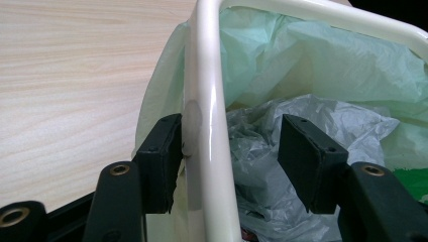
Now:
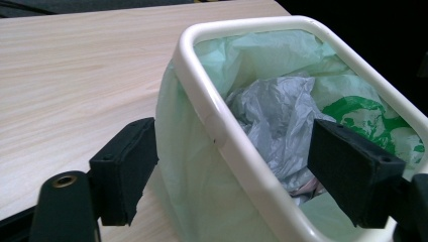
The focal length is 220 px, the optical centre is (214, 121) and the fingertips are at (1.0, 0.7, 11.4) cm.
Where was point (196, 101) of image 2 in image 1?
[188, 76]
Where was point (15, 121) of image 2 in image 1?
[13, 60]
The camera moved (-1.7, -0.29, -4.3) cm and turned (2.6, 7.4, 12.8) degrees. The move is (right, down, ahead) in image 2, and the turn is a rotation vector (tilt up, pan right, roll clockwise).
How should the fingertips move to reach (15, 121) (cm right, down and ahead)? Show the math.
Match in image 1: (13, 60)
Lens distortion: small
With the camera's turn undone = (13, 60) rotated by (-2.6, -7.4, -12.8) degrees = (-54, 118)
Parallax in x = -54 - 15 = -69 px
Pixels from centre = -54 - 214 = -268 px
Depth = (focal length * move right - pixels from centre * move ahead) / parallax = (220 * (-1.7) - (-268) * (-4.3)) / (-69) = (-374 - 1152.4) / (-69) = -1526.4 / (-69) = 22.1 cm
Right of the camera: about -20.2 cm
Down from the camera: about 0.0 cm
From the fingertips = (right, down, depth) - fingertips = (-20.2, 0.0, 22.1) - (1.0, 0.7, 11.4) = (-21.2, -0.7, 10.7) cm
Between the fingers? no
